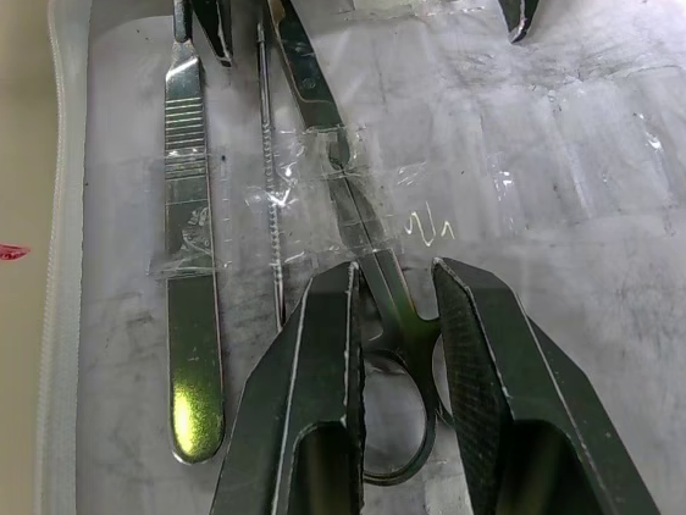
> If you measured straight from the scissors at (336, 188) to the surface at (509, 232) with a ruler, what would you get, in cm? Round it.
About 4 cm
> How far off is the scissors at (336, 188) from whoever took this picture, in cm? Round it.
About 11 cm
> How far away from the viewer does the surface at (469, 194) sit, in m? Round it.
About 0.11 m
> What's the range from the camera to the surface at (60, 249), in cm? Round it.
About 11 cm
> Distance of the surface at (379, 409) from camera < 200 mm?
Yes
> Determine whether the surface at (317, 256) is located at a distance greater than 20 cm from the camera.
No
